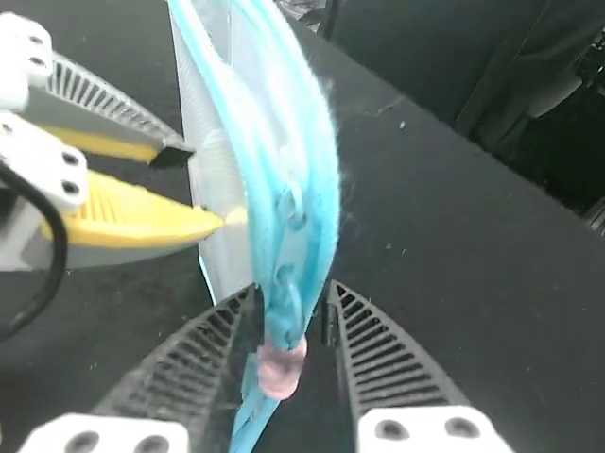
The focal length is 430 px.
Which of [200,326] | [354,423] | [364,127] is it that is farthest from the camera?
[364,127]

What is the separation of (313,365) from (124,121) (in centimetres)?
19.1

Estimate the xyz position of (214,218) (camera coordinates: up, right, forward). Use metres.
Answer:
(0.001, -0.033, 0.169)

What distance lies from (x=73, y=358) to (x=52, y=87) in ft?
0.56

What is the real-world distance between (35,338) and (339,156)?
280 millimetres

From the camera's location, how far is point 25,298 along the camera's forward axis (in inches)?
10.46

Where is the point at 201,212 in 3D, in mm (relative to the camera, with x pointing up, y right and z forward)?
(3, -36, 163)

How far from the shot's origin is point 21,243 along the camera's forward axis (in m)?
0.11

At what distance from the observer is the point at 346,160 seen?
405mm

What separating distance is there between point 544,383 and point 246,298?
28.7cm

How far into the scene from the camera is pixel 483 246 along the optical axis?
37.9 cm

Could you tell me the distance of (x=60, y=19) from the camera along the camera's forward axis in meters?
0.43

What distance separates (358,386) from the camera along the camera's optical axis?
9.0 cm

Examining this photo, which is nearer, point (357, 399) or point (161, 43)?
point (357, 399)

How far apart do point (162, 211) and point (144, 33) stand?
1.248 feet

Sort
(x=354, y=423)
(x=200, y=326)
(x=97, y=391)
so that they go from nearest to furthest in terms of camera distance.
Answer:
(x=354, y=423)
(x=200, y=326)
(x=97, y=391)

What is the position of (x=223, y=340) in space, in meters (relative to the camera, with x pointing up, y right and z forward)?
(-0.029, -0.018, 0.104)

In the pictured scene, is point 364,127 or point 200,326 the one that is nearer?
point 200,326

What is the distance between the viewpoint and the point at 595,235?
1.374 feet

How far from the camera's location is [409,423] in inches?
3.05

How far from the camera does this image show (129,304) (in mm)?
279

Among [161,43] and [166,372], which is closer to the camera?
[166,372]

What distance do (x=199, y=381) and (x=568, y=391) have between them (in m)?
0.33
